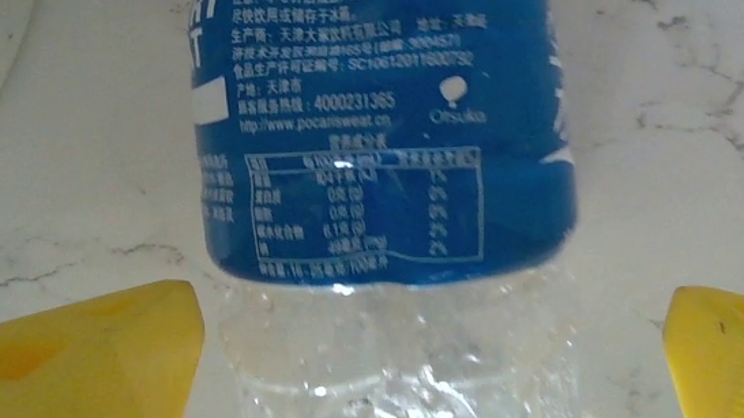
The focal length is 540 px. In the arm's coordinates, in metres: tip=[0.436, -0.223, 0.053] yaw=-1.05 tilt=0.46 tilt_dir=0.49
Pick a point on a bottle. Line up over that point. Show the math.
Bottle: at (379, 110)
Going straight down, the gripper lands at: (431, 256)
Gap right in the image ≈ -0.007 m
Gap up in the image ≈ 0.036 m
Image right, in the arm's axes = (cos(yaw), sin(yaw)) = (cos(-1.05), sin(-1.05)) = (0.498, -0.867)
Image up, in the arm's axes = (-sin(yaw), cos(yaw)) = (0.867, 0.498)
Move = gap right * image right + gap up * image up = -0.007 * (0.498, -0.867) + 0.036 * (0.867, 0.498) = (0.028, 0.024) m
Goal = tip + move = (0.436, -0.223) + (0.028, 0.024) = (0.464, -0.199) m
Length of the move = sqrt(0.028^2 + 0.024^2) = 0.037 m
Lined up to begin with (within 0.02 m)? 0.037 >= 0.02, so no
